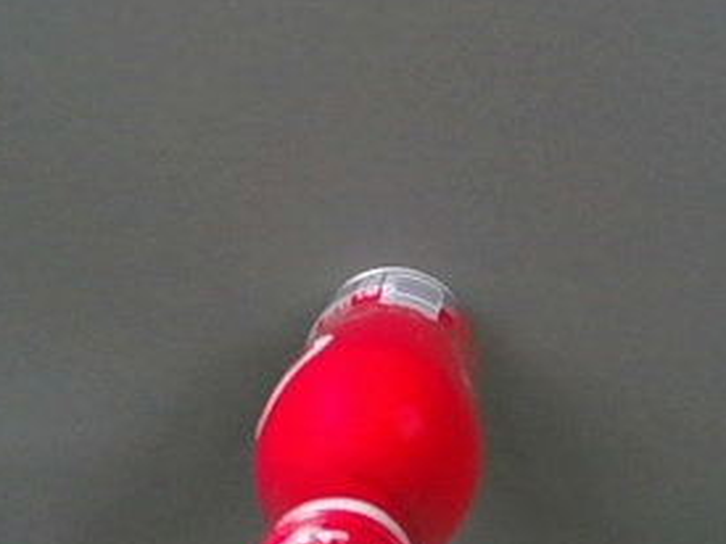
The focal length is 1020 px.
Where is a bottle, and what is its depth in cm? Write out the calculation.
Pixel: (370, 423)
Endpoints: (257, 478), (470, 495)
Apparent size = √((470 − 257)² + (495 − 478)²) = 214 px
Physical size ≈ 4.6 cm
Distance = focal length × physical size ÷ apparent size = 1020 × 4.6 ÷ 214 = 21.9 cm
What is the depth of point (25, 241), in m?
0.331
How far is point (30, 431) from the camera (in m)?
0.342
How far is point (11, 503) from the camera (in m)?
0.346
